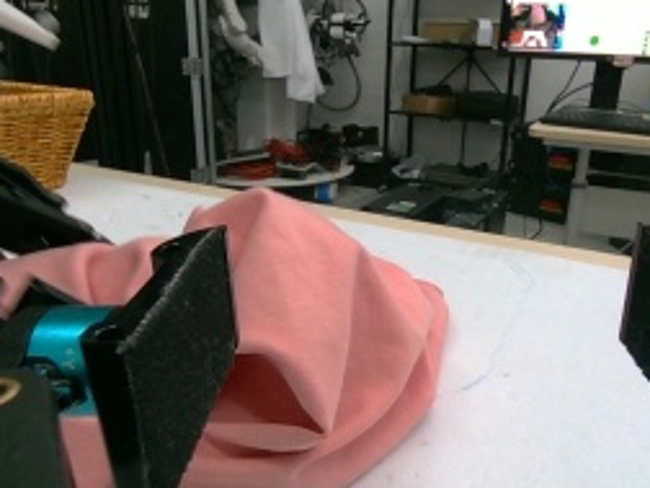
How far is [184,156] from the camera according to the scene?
2.225 metres

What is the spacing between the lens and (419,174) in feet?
9.409

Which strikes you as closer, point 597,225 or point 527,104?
point 597,225

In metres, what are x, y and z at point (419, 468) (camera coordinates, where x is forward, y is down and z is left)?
(0.185, 0.076, -0.032)

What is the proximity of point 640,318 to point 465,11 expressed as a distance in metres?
3.140

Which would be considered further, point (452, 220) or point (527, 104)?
point (527, 104)

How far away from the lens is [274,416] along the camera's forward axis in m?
0.162

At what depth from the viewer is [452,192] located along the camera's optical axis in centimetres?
177.9

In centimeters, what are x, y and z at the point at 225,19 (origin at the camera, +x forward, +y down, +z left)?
(244.0, -94.7, 41.2)

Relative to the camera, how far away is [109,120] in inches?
74.40

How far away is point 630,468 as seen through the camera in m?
0.181

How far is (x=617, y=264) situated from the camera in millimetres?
362

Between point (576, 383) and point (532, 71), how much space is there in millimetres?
2863

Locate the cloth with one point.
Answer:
[334, 329]

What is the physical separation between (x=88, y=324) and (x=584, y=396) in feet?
0.671

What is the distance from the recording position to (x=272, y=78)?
2601 mm

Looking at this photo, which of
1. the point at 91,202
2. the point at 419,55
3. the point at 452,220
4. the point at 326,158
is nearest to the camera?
the point at 91,202

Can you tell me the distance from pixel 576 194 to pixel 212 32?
167.5cm
